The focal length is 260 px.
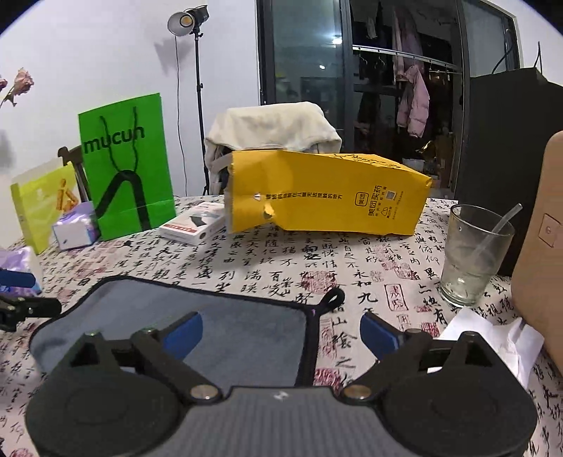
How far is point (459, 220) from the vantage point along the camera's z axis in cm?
22.5

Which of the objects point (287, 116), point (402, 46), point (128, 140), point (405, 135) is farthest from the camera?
point (405, 135)

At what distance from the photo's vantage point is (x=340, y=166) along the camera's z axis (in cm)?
32.8

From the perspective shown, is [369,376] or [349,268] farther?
[349,268]

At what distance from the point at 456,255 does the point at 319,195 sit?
19.2 cm

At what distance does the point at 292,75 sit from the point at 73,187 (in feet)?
5.575

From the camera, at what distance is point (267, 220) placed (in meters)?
0.324

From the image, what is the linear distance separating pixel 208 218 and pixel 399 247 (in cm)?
32.7

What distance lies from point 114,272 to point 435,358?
1.372 feet

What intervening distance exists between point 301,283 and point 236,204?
12.3cm

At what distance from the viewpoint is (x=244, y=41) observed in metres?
1.347

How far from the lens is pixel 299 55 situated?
152.1 centimetres

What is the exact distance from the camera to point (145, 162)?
42.2cm

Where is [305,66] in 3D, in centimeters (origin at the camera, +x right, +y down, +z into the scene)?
(16.7, -138.1, 157.2)

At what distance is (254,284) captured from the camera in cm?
31.9

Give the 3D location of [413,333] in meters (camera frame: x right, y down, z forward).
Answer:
(0.049, 0.030, 0.087)

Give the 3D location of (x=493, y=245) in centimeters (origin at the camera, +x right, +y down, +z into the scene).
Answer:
(22.0, -0.8, 20.8)

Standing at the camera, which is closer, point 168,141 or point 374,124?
point 168,141

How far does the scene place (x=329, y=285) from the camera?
1.016ft

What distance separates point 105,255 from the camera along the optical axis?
0.397 m

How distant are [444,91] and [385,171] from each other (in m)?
3.062

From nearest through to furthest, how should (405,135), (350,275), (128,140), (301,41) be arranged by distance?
(350,275) < (128,140) < (301,41) < (405,135)
